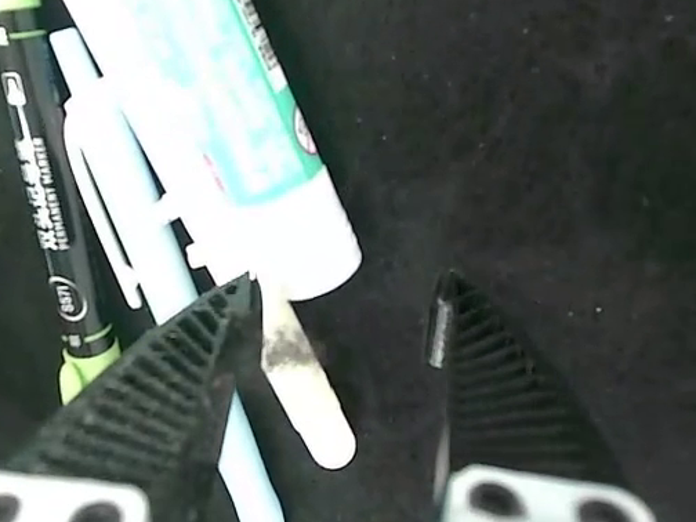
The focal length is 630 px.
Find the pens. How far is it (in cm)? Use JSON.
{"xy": [136, 232], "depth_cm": 13.0}
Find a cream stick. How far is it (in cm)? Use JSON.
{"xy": [293, 398], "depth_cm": 14.9}
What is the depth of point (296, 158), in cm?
11.7
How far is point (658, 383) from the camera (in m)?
0.150
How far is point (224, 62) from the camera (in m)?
0.109
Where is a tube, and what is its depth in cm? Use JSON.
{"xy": [205, 66], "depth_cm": 10.8}
